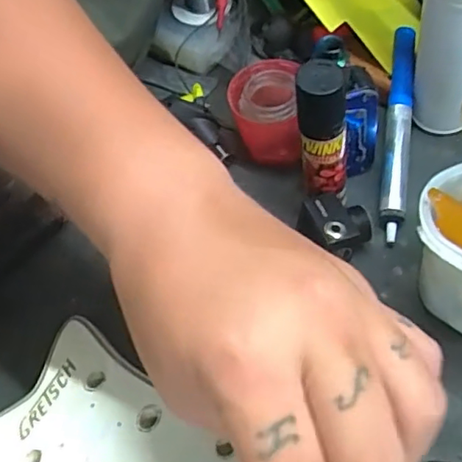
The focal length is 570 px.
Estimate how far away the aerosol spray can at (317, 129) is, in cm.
35.7
